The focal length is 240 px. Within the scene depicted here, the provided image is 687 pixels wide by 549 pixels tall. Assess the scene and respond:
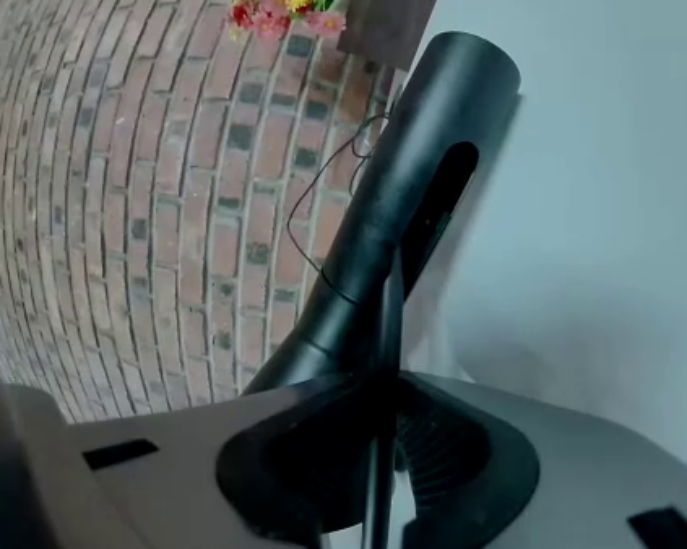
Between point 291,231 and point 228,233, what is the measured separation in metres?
0.111

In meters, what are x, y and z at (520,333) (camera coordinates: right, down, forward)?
(0.062, 0.022, 0.073)

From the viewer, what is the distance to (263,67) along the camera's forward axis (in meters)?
0.333

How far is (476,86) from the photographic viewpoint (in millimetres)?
66

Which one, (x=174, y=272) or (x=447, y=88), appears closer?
(x=447, y=88)

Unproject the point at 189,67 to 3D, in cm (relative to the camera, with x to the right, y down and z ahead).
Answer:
(-28.5, -34.7, 31.8)

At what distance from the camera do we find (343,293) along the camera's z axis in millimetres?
115

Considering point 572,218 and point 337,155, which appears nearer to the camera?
point 572,218

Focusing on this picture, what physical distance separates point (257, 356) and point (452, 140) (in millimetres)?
513

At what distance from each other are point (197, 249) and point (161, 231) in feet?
0.252

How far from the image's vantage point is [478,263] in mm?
100

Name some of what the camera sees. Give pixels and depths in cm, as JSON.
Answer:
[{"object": "tube", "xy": [410, 194], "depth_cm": 10.0}, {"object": "rod", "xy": [387, 333], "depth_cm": 10.8}]

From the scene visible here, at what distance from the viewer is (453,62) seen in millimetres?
66

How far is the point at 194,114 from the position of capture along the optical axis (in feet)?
1.139

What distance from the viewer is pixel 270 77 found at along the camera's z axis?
1.114 feet

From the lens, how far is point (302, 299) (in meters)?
0.464

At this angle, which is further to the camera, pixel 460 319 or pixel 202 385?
pixel 202 385
